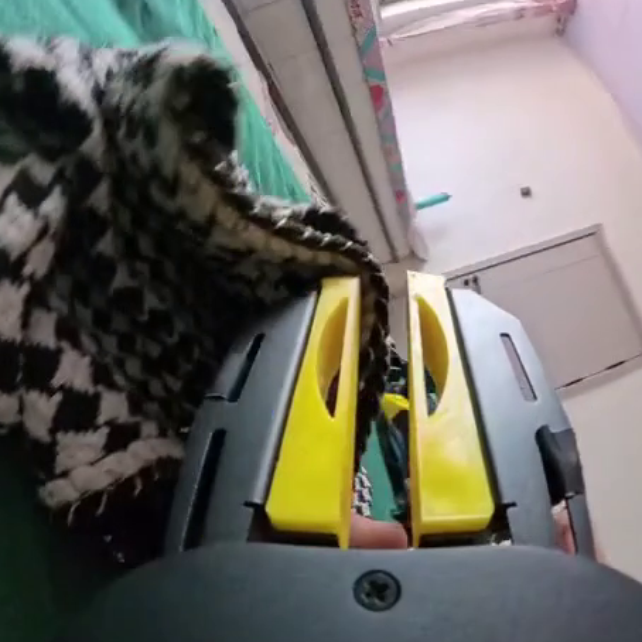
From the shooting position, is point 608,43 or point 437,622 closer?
point 437,622

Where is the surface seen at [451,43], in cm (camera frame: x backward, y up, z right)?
(-367.1, 316.2, 139.3)

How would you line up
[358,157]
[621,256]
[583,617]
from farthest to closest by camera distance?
[621,256] > [358,157] > [583,617]

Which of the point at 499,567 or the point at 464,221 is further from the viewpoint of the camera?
the point at 464,221

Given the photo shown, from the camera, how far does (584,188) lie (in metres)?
3.204

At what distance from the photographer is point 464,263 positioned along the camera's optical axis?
3.423 meters

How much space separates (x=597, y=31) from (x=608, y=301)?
119.90 inches

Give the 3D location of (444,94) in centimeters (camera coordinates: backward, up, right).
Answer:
(-377.0, 248.8, 129.6)

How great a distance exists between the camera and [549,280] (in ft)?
10.398

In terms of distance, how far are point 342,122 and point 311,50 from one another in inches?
18.91

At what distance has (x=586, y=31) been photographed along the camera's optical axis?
3083 millimetres

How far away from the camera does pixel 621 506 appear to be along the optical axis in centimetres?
259.3

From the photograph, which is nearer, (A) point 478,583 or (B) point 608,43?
(A) point 478,583

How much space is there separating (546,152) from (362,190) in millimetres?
2362

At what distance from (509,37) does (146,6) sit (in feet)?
16.389

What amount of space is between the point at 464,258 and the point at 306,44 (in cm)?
252.8

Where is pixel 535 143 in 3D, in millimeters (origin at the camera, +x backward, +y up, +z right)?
(-3417, 1816, 2157)

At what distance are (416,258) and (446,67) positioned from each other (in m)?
2.399

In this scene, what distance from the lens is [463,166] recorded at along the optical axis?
11.762 ft

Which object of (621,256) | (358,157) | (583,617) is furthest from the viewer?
(621,256)

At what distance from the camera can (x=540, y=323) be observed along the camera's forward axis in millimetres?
3133

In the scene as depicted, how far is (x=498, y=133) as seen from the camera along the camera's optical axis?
353.9cm

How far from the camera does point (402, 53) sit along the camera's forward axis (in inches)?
149.14
